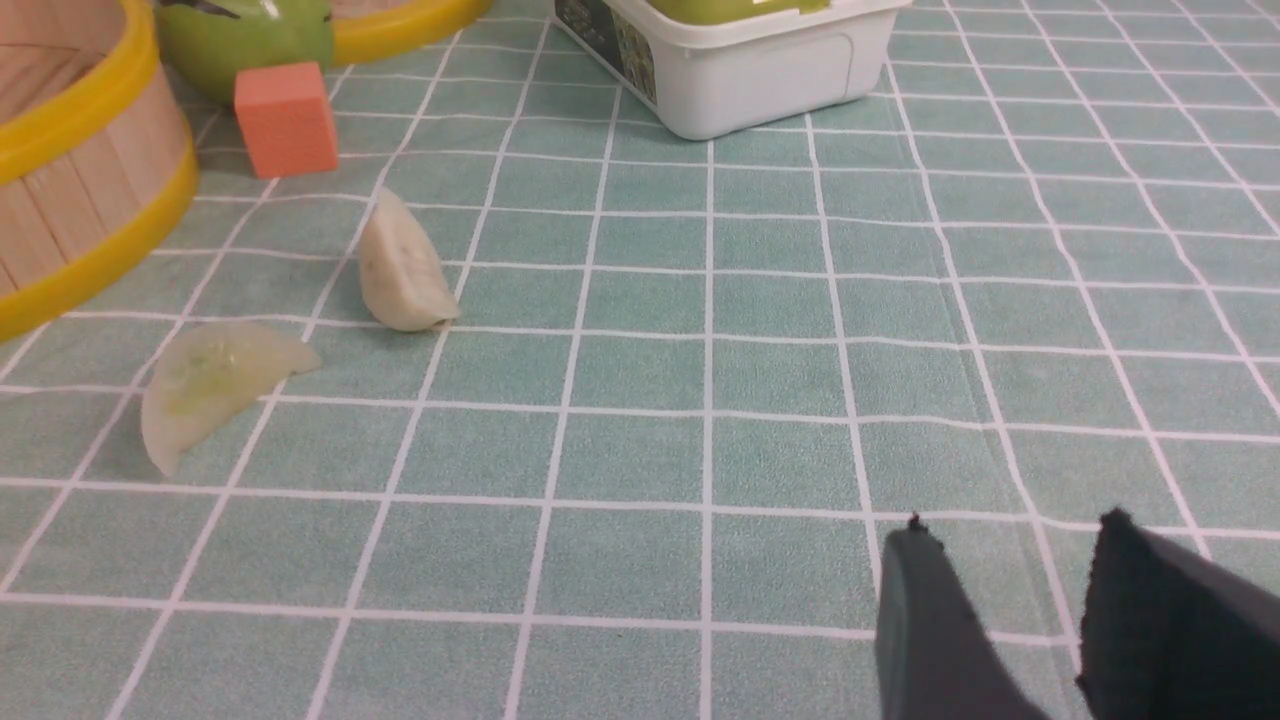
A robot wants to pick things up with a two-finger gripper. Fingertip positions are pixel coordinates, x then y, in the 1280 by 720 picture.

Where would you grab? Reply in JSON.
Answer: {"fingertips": [[295, 305], [496, 255]]}

